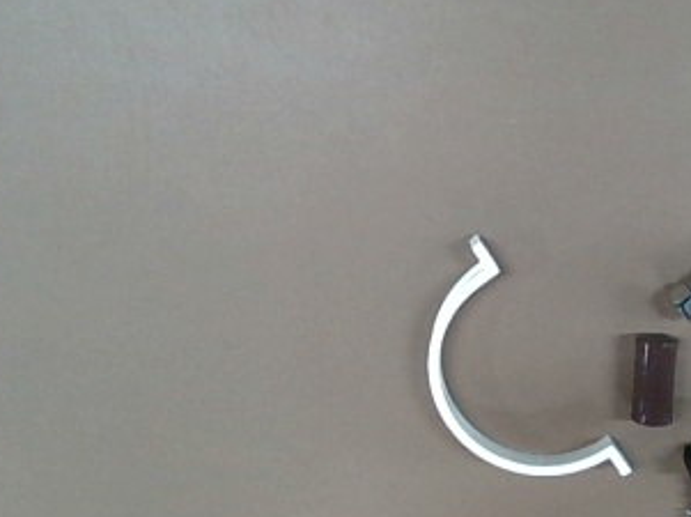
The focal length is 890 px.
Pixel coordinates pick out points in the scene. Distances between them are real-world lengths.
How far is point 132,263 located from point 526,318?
27.9 cm

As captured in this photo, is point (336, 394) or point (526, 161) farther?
point (336, 394)

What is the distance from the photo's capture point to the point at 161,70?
2.066ft

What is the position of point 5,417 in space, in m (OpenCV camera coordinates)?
(-0.242, 0.116, 0.684)

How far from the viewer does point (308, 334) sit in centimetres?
64.2

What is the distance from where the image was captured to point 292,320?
643 mm

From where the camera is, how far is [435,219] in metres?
0.62

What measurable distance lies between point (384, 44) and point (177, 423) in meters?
0.31

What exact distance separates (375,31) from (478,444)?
0.29m

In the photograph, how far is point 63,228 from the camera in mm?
657

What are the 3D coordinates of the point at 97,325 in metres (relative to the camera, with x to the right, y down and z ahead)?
(-0.173, 0.048, 0.664)

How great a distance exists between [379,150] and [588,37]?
160 mm

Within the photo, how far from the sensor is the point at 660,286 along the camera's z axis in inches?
23.64

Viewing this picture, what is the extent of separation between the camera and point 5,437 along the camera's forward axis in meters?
0.69

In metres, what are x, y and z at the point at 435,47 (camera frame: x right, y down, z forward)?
(0.061, -0.141, 0.601)

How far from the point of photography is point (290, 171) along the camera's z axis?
24.69 inches

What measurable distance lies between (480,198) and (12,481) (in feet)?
1.32

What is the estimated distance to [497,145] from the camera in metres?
0.60

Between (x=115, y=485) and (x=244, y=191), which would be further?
(x=115, y=485)

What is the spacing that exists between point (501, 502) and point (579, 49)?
327 millimetres

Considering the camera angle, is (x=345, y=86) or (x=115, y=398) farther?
(x=115, y=398)
